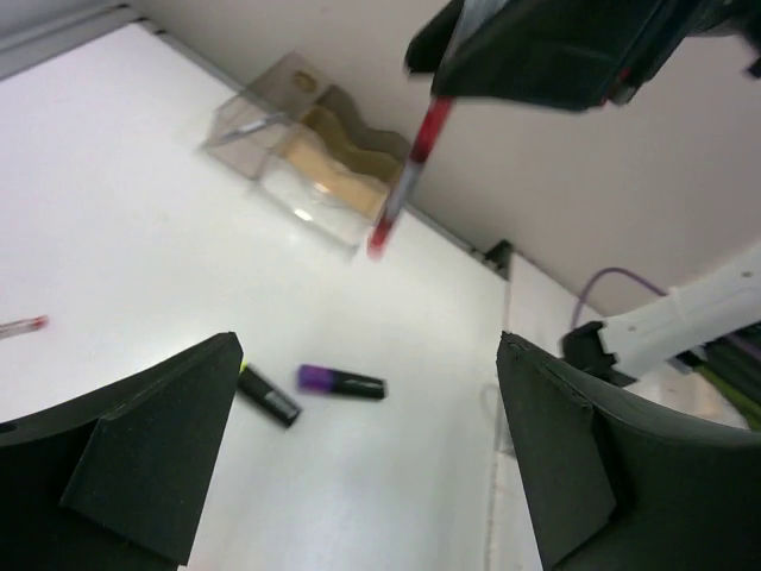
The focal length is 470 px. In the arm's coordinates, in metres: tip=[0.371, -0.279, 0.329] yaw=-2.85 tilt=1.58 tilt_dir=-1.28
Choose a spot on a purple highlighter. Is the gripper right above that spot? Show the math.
Purple highlighter: at (315, 380)
Spot straight below the gripper: (184, 542)
Gap right in the picture ~ 0.089 m
Gap up in the picture ~ 0.159 m
Picture right, in the arm's axes = (cos(yaw), sin(yaw)) = (cos(-2.85), sin(-2.85)) = (-0.958, -0.287)
Picture up, in the arm's axes = (-sin(yaw), cos(yaw)) = (0.287, -0.958)
Move = gap right * picture right + gap up * picture up = 0.089 * (-0.958, -0.287) + 0.159 * (0.287, -0.958) = (-0.040, -0.178) m
New position = tip + move = (0.371, -0.279) + (-0.040, -0.178) = (0.331, -0.457) m
Distance to move = sqrt((-0.040)**2 + (-0.178)**2) = 0.182 m
Lined up (within 0.02 m)? 0.182 >= 0.02, so no
